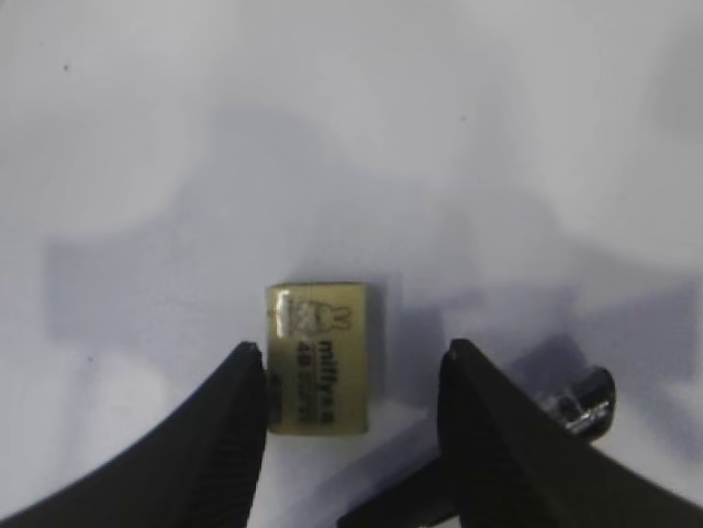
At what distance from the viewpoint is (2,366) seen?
136mm

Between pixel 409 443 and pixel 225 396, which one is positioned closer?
pixel 225 396

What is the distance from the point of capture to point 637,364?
0.119m

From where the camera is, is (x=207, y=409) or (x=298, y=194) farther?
(x=298, y=194)

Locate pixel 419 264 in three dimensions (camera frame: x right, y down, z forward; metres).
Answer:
(0.015, 0.005, 0.124)

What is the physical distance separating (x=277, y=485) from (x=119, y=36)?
0.374ft

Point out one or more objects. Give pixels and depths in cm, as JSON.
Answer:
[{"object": "pen", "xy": [577, 395], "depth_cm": 11.4}, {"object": "eraser", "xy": [319, 358], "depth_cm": 11.4}]

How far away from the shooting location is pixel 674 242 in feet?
0.387

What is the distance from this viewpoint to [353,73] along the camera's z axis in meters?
0.125

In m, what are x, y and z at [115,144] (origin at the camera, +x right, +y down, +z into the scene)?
(-0.058, -0.024, 0.132)

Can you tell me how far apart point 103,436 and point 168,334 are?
0.030 metres

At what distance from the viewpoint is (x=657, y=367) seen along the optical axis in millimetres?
119

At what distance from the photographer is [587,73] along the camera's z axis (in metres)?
0.119

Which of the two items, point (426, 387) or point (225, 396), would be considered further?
point (426, 387)

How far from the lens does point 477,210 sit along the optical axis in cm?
12.2

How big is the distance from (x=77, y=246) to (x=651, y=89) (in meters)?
0.138

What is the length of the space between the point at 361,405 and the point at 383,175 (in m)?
0.051

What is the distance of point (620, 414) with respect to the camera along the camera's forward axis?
12.0 centimetres
